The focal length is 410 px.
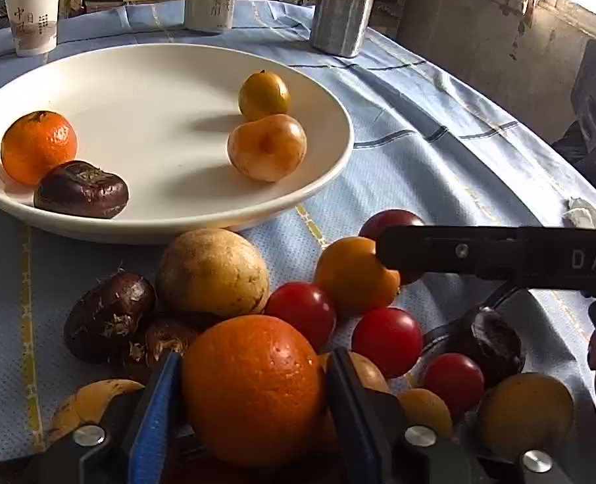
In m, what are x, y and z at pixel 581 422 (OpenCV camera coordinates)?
(0.150, 0.089, 0.156)

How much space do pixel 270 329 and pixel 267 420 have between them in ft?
0.09

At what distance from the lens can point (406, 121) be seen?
369 millimetres

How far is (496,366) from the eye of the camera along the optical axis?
6.46 inches

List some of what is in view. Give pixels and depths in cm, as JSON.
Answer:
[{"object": "dark shrivelled fruit", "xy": [82, 189], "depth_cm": 16.6}, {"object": "big orange", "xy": [253, 390], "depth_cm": 9.7}, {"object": "tangerine", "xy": [39, 146], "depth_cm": 17.7}, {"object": "white plate", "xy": [141, 91], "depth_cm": 30.6}]

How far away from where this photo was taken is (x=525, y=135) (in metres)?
0.41

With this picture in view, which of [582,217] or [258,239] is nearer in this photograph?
[258,239]

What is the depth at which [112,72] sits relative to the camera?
30.4 centimetres

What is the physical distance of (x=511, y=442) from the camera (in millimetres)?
135

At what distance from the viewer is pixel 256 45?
18.27 inches

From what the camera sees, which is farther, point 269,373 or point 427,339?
point 427,339

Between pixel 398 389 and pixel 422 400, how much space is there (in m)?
0.03

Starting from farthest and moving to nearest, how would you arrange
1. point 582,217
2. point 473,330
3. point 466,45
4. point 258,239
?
point 466,45 → point 582,217 → point 258,239 → point 473,330

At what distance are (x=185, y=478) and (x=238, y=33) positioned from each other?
1.750 ft

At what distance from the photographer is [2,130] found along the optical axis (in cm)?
21.6

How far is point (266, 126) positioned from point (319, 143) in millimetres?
56

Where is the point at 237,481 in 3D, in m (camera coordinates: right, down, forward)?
(-0.016, 0.070, 0.103)

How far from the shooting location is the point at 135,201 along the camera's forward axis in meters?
0.20
